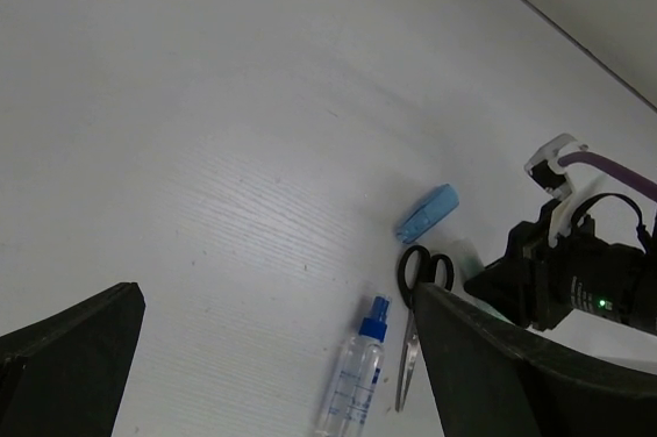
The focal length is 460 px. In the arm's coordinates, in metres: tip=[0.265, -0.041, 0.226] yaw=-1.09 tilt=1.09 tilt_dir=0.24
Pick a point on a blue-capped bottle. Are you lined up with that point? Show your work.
Blue-capped bottle: pixel (350, 393)
Going straight down, the gripper lands at: (169, 304)
Error right in the image: about 0.147 m
Error up in the image: about -0.075 m
Image right, in the arm's axes = (cos(yaw), sin(yaw)) = (cos(-1.09), sin(-1.09)) = (0.462, -0.887)
Image up, in the arm's axes = (-sin(yaw), cos(yaw)) = (0.887, 0.462)
Move = error right * image right + error up * image up = 0.147 * (0.462, -0.887) + (-0.075) * (0.887, 0.462) = (0.001, -0.165) m
New position = tip + move = (0.265, -0.041) + (0.001, -0.165) = (0.266, -0.206) m
Distance to move = sqrt(0.001^2 + (-0.165)^2) = 0.165 m
Lined up (within 0.02 m)? 0.165 >= 0.02, so no
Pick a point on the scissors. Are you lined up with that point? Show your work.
Scissors: pixel (427, 264)
Going straight down, the gripper lands at: (169, 304)
Error right in the image: about 0.244 m
Error up in the image: about 0.038 m
Image right, in the arm's axes = (cos(yaw), sin(yaw)) = (cos(-1.09), sin(-1.09)) = (0.462, -0.887)
Image up, in the arm's axes = (-sin(yaw), cos(yaw)) = (0.887, 0.462)
Move = error right * image right + error up * image up = 0.244 * (0.462, -0.887) + 0.038 * (0.887, 0.462) = (0.146, -0.199) m
New position = tip + move = (0.265, -0.041) + (0.146, -0.199) = (0.411, -0.240) m
Distance to move = sqrt(0.146^2 + (-0.199)^2) = 0.247 m
Lined up (within 0.02 m)? 0.247 >= 0.02, so no
